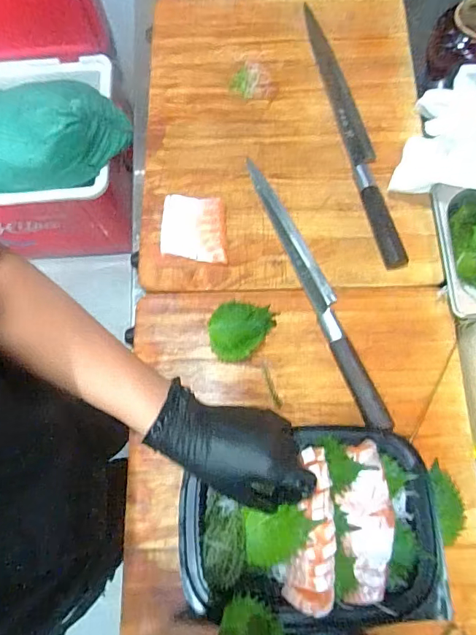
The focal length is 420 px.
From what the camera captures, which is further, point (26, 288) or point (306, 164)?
point (306, 164)

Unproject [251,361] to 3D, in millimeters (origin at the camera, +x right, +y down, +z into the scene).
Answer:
(16, 52, 492)

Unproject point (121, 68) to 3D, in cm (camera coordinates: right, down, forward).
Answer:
(-36.7, -78.5, 132.8)

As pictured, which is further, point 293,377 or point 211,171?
point 211,171

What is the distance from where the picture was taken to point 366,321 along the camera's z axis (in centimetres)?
50.1

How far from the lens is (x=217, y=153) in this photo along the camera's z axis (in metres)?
0.575

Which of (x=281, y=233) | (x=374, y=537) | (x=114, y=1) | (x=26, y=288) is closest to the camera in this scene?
(x=26, y=288)

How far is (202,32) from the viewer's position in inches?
24.95

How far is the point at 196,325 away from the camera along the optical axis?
1.660 ft

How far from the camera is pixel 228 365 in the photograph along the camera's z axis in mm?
493

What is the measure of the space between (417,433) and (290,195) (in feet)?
1.073

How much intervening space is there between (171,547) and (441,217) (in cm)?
48.7

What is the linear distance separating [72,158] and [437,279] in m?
0.897

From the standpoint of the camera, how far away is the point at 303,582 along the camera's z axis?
39.6 cm

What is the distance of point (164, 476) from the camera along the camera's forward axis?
0.461 metres

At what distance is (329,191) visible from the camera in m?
0.551

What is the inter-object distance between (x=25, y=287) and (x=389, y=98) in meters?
0.542

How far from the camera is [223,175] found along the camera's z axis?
56.3 cm

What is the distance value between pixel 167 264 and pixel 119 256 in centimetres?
102.1

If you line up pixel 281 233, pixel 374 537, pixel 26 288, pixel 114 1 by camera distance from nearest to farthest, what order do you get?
pixel 26 288, pixel 374 537, pixel 281 233, pixel 114 1

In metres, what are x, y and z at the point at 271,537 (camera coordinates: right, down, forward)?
(0.033, 0.218, 0.417)

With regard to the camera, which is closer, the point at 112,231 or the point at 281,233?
the point at 281,233

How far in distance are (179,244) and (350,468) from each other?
1.067 feet
